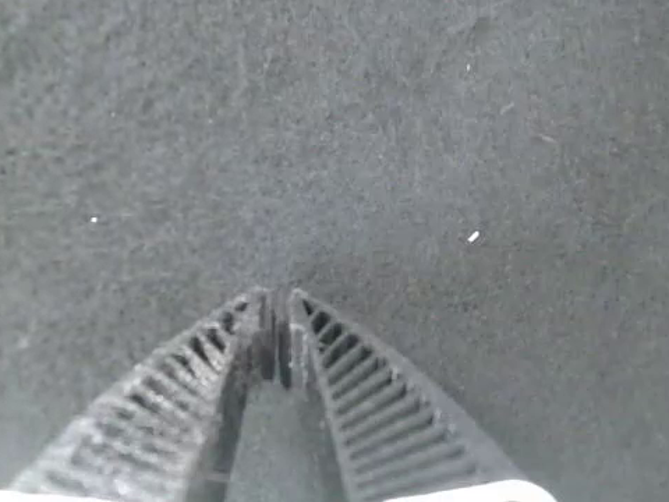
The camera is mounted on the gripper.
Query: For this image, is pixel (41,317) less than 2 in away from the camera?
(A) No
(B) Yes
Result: A
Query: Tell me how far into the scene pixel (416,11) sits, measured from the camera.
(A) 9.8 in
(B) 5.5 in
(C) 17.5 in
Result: B
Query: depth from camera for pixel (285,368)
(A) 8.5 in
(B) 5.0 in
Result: B
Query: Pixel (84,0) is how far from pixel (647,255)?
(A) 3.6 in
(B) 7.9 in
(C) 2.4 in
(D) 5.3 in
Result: D
